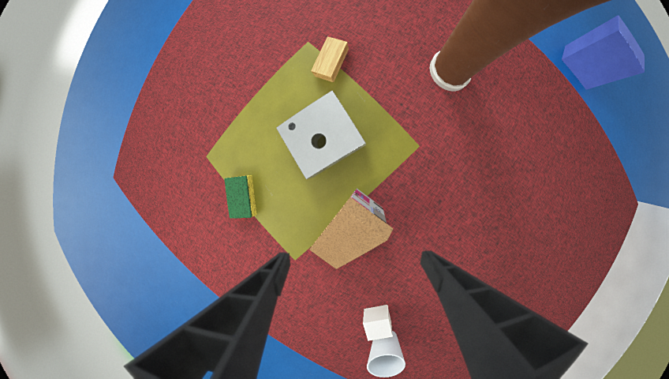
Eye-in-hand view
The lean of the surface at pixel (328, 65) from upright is 90 degrees.
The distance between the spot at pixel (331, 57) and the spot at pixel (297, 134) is 17 cm.
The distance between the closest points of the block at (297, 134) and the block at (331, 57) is 3 cm.
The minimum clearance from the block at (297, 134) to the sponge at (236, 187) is 12 cm.
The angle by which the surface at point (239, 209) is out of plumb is 90 degrees.
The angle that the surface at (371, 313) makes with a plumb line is 0 degrees.
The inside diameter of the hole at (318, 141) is 3 cm.
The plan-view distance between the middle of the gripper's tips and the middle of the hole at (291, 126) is 18 cm.
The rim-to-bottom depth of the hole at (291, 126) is 2 cm.
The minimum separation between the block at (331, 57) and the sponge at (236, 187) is 26 cm.
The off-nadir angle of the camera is 11 degrees.
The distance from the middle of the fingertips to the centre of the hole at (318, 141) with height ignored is 13 cm.
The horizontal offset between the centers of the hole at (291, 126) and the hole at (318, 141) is 6 cm.
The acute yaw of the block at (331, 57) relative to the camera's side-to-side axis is 67 degrees.
